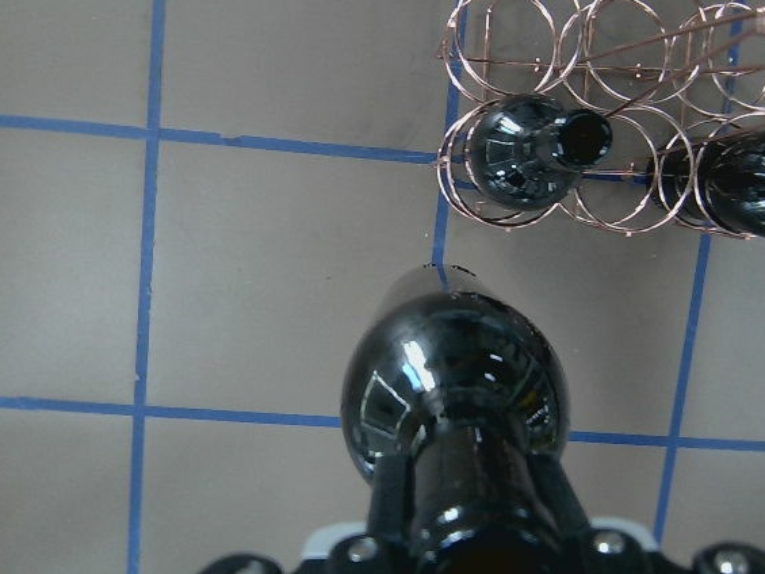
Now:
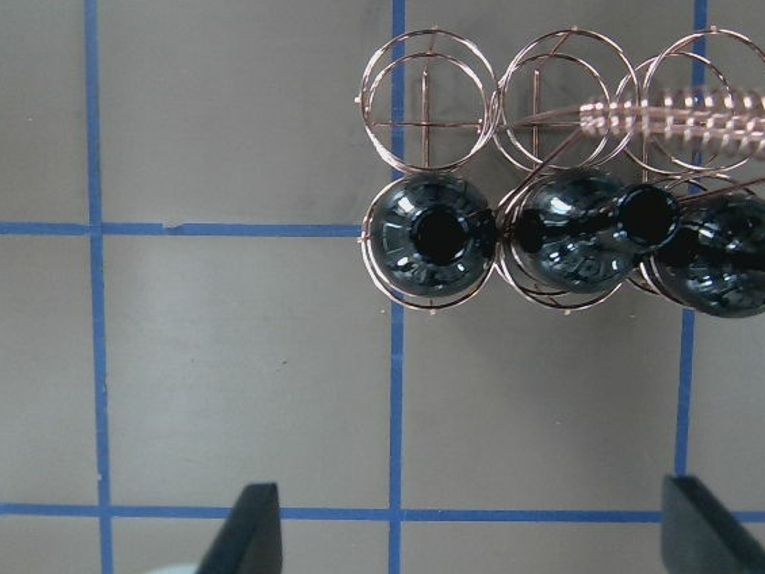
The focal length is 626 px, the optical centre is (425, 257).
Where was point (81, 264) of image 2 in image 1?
[135, 167]
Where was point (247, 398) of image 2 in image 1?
[290, 309]
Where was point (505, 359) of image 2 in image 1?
[536, 288]
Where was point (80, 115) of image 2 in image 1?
[145, 17]
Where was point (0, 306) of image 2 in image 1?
[48, 202]
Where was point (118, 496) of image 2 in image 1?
[154, 396]
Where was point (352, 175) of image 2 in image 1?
[410, 102]
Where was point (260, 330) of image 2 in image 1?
[308, 245]
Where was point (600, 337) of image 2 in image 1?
[623, 274]
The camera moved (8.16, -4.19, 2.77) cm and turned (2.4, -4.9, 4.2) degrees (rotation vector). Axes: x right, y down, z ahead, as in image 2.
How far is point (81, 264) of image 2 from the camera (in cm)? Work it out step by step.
In image 1: (135, 167)
Lens distortion: small
With the camera's turn undone = (135, 167) rotated by (-2.4, 4.9, -4.2) degrees = (194, 215)
Parallax in x = 194 − 81 = 113 px
Pixels from centre = 194 − 425 = -231 px
Depth = (focal length × move right − pixels from centre × move ahead) / parallax = (626 × 8.16 − (-231) × 2.77) / 113 = (5108.16 − (-639.87)) / 113 = 5748.03 / 113 = 50.9 cm
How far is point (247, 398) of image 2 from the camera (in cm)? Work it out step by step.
In image 1: (290, 309)
Lens distortion: small
With the camera's turn undone = (290, 309) rotated by (-2.4, 4.9, -4.2) degrees = (350, 342)
Parallax in x = 350 − 247 = 103 px
Pixels from centre = 350 − 425 = -75 px
Depth = (focal length × move right − pixels from centre × move ahead) / parallax = (626 × 8.16 − (-75) × 2.77) / 103 = (5108.16 − (-207.75)) / 103 = 5315.91 / 103 = 51.6 cm
